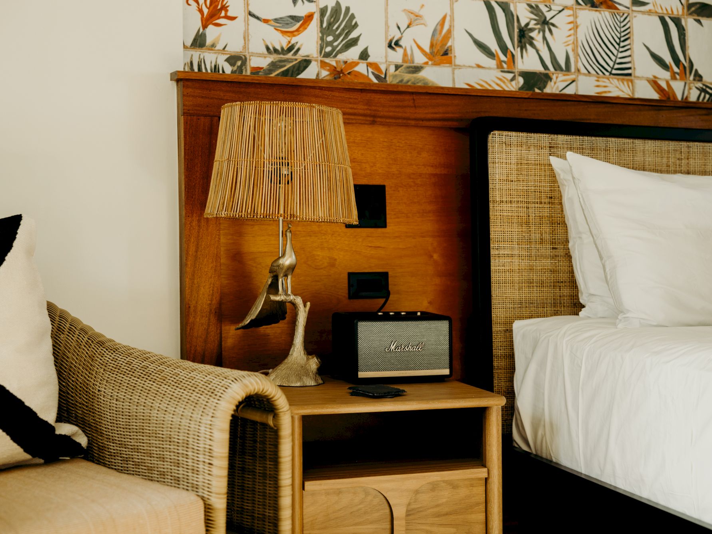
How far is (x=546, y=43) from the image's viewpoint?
6.82 ft

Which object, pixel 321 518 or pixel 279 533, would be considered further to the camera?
pixel 321 518

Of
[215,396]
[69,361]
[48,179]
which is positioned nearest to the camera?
[215,396]

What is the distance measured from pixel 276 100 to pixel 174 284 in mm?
559

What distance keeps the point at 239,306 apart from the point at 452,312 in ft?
1.97

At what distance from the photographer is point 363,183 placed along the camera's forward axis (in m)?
1.85

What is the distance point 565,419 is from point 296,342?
0.65 meters

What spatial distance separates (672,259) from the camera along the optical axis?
1.63 m

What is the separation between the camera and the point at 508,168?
187 centimetres

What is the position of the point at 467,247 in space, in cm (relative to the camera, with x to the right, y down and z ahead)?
(32, -5, 194)

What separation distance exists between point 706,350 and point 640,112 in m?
1.03

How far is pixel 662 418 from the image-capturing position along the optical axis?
128 centimetres

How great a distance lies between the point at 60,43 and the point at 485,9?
120cm

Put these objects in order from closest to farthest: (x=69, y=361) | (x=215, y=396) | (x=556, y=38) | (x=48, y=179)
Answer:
(x=215, y=396), (x=69, y=361), (x=48, y=179), (x=556, y=38)

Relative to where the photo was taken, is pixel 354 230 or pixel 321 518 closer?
pixel 321 518

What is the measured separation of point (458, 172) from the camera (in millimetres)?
1946

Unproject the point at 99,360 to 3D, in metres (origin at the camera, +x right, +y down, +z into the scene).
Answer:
(-0.48, 0.18, 1.27)

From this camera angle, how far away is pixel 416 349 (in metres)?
1.61

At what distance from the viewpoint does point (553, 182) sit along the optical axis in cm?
191

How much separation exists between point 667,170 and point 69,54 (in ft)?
5.56

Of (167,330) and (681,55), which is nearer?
(167,330)

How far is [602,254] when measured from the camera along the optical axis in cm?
169

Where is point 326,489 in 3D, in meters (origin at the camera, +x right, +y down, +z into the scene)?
(-0.06, 0.45, 1.38)
